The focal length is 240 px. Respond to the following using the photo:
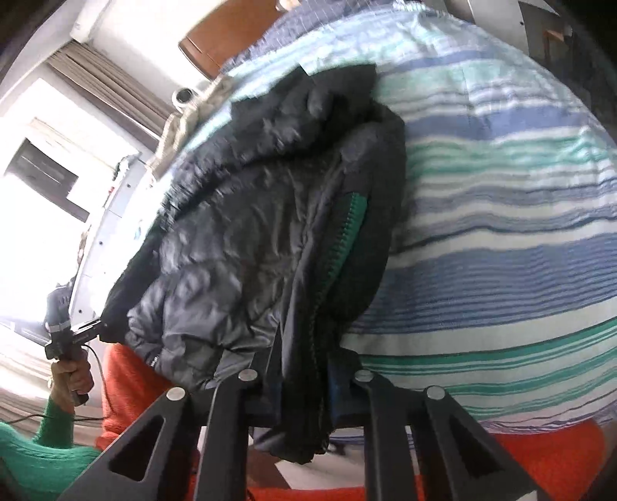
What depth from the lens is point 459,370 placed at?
0.115 meters

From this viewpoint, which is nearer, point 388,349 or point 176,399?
point 176,399

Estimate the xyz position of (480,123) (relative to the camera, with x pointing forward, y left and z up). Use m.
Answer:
(0.179, -0.200, 0.166)

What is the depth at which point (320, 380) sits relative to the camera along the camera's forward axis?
88 mm

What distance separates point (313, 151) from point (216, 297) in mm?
182

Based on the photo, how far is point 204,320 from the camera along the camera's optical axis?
19.6cm

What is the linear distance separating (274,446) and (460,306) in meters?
0.135

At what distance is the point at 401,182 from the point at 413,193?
34 mm

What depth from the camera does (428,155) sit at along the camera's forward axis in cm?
19.6

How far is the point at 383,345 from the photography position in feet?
0.489

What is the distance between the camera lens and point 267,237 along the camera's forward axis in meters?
0.204

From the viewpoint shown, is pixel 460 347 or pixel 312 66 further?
pixel 312 66

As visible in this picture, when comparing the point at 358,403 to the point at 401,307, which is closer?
the point at 358,403

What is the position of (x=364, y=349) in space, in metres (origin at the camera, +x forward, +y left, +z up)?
(0.155, -0.040, -0.058)

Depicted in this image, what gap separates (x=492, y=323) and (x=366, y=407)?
0.109 metres

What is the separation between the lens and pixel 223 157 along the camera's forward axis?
284 mm

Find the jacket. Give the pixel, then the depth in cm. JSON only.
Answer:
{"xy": [239, 239], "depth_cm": 21.5}

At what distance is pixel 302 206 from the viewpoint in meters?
0.202
